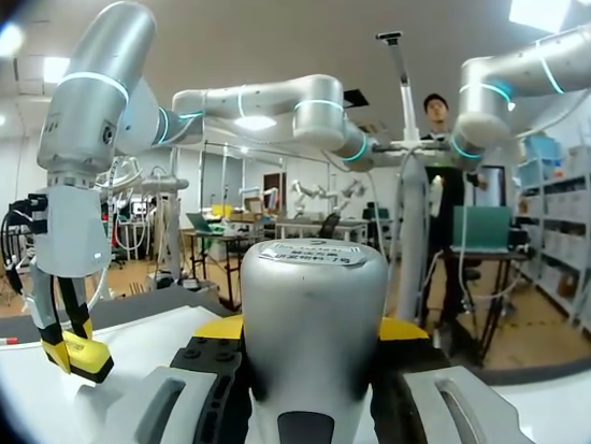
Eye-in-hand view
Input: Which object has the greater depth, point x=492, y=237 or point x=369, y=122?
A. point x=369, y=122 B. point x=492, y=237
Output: A.
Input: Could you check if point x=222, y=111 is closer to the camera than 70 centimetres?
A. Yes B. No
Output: A.
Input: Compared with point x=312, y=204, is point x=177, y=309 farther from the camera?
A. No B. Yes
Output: A.
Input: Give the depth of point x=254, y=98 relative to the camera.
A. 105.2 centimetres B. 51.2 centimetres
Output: B.
